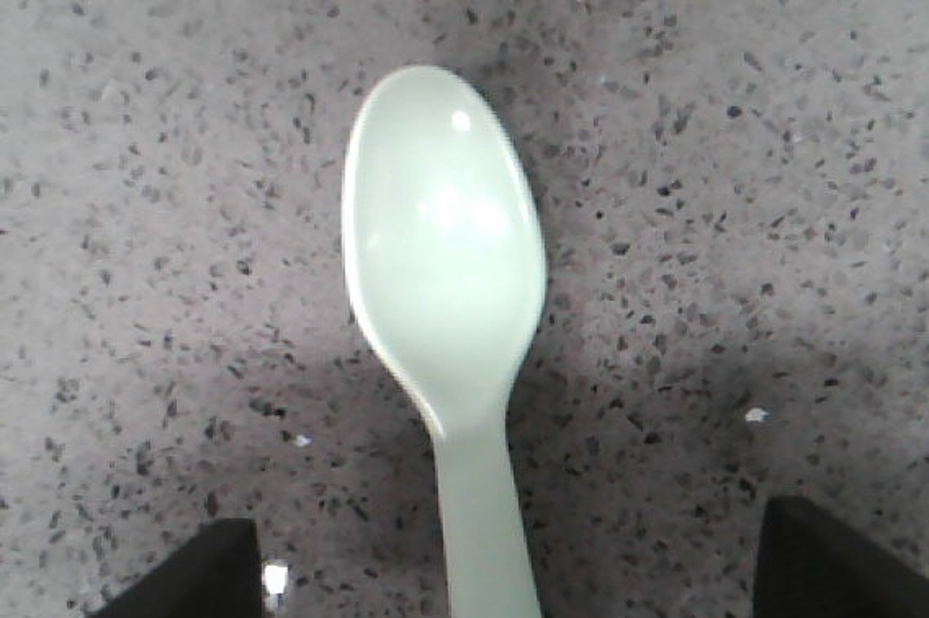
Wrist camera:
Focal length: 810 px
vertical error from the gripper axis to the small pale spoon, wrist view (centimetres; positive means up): +4.1
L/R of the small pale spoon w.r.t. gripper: left
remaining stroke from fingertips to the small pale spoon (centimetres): 3.4
